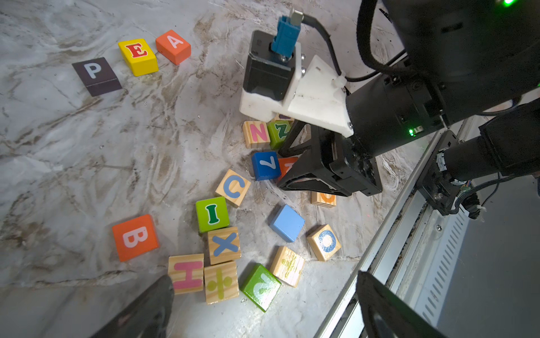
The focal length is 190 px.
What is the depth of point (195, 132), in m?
0.229
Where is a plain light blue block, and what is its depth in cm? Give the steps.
Pixel: (287, 222)
Endpoints: (276, 214), (299, 233)
Size in pixels = sqrt((299 - 276)^2 + (233 - 214)^2) = 30 px
Physical size ≈ 3.3 cm
Depth = focal length * physical size / size in pixels = 190 * 3.3 / 30 = 20.9 cm
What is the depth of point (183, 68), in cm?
25.2
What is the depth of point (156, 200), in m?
0.192
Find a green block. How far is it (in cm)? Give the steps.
Pixel: (261, 285)
Endpoints: (248, 275), (273, 298)
Size in pixels = sqrt((273 - 248)^2 + (298 - 275)^2) = 34 px
Physical size ≈ 3.2 cm
Depth = focal length * physical size / size in pixels = 190 * 3.2 / 34 = 17.9 cm
